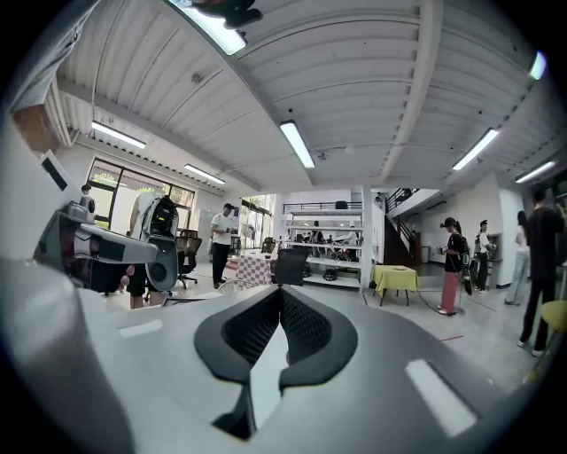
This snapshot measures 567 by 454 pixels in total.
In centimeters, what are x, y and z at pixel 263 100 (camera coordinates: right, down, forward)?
(-24.3, -166.3, 144.3)

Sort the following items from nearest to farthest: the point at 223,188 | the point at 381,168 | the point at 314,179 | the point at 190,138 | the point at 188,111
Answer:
the point at 188,111 → the point at 190,138 → the point at 381,168 → the point at 314,179 → the point at 223,188

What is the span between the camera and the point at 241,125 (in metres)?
2.008

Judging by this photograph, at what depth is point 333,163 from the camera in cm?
297.7

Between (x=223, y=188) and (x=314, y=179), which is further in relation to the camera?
(x=223, y=188)

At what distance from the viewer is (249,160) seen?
317.5 cm

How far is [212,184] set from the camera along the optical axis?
16.127ft

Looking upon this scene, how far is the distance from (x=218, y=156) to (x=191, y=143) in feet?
2.359

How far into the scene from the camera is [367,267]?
296.4 centimetres

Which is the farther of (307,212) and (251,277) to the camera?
(307,212)

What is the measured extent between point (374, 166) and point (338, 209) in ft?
4.665

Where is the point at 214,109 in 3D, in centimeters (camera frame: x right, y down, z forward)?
(-104.7, -178.6, 160.7)

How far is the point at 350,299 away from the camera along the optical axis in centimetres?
233.7

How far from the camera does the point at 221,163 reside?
10.701ft

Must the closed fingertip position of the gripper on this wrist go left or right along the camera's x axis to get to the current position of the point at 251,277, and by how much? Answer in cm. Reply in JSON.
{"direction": "left", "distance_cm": 50.7}

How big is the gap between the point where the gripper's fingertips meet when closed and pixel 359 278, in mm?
3943

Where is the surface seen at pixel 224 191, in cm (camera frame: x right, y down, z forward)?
(-249.4, -136.6, 555.8)

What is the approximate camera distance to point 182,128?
1900 mm

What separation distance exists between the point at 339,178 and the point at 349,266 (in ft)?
8.115

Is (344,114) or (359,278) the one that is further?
(359,278)

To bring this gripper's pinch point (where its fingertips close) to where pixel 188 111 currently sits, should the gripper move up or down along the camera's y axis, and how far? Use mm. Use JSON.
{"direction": "up", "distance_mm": 1887}

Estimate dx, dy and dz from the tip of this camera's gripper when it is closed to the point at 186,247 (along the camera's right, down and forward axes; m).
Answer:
(-1.842, 0.429, 2.174)

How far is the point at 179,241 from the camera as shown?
2.152 meters

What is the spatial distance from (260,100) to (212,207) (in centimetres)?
474.5

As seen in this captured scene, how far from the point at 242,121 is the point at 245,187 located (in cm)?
328.2

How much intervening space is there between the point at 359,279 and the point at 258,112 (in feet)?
13.952

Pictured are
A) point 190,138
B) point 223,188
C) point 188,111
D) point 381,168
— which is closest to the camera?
point 188,111
